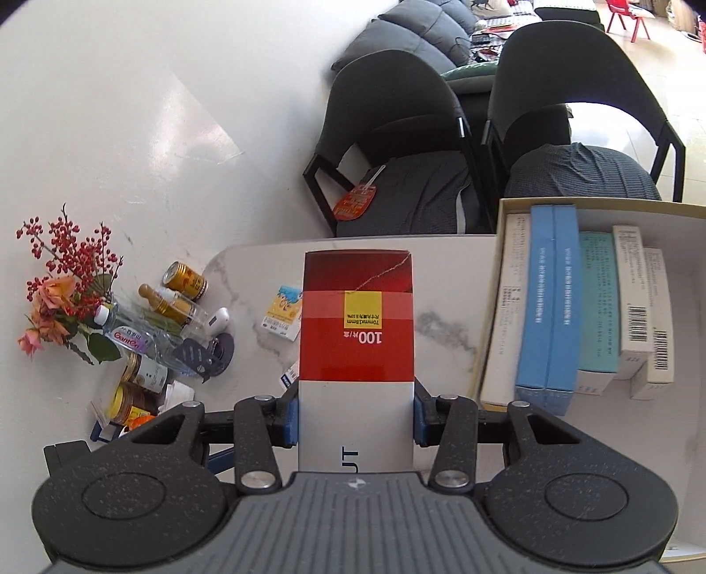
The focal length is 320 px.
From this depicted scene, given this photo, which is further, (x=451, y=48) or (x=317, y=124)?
(x=451, y=48)

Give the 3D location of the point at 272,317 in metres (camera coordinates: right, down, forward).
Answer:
(-0.130, 0.016, 0.509)

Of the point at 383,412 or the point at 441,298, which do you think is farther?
the point at 441,298

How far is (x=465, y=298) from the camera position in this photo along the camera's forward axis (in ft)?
1.27

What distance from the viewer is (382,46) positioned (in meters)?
1.02

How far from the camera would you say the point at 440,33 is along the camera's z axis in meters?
1.24

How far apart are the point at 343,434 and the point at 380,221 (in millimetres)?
917

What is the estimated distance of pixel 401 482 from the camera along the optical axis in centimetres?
5.6

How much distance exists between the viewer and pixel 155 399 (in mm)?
593

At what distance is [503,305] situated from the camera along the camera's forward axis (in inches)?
10.04

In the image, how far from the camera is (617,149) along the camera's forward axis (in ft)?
3.57

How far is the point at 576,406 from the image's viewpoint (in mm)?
261

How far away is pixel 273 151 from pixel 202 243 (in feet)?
1.18

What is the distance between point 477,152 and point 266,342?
24.80 inches

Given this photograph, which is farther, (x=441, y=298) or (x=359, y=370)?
(x=441, y=298)

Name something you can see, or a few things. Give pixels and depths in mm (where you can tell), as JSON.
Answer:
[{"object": "flower vase", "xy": [66, 300]}, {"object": "open cardboard tray", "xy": [499, 283], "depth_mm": 267}]

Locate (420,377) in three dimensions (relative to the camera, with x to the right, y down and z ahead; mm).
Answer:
(74, 81, 370)

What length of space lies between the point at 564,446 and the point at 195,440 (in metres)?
0.09
